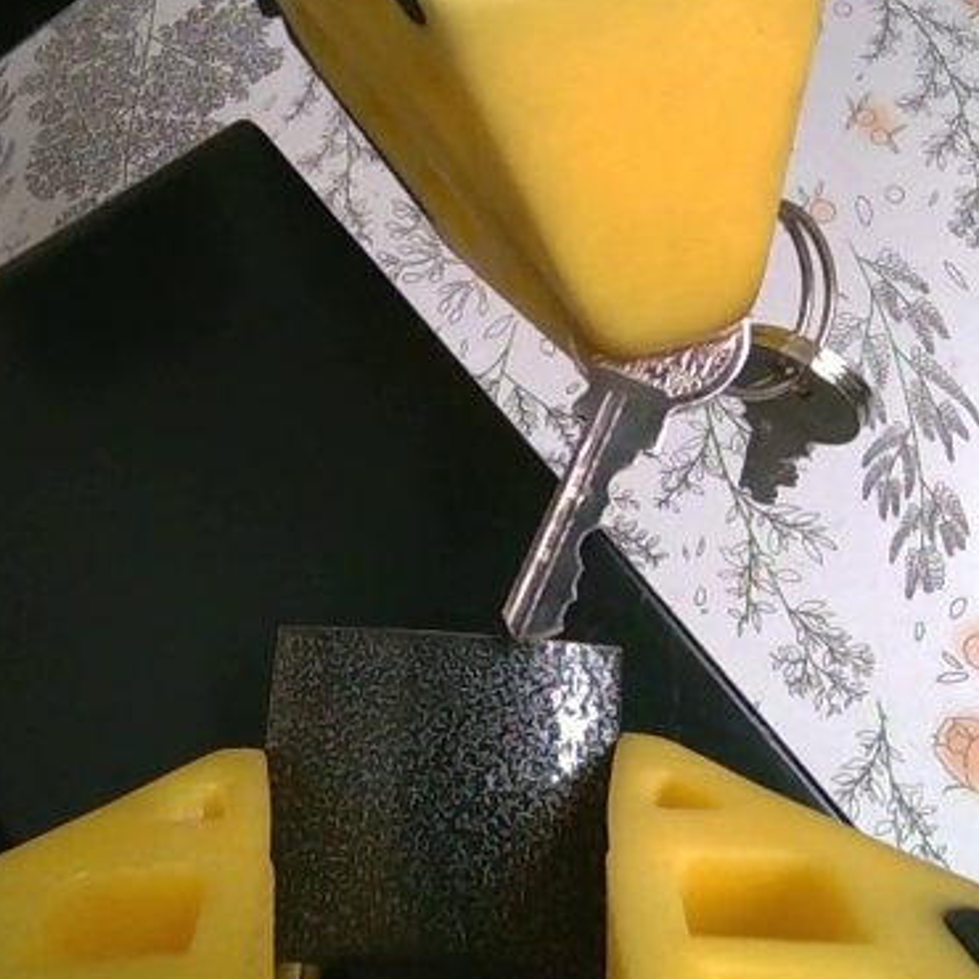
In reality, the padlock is 0.026m wide.
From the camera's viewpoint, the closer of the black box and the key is the key.
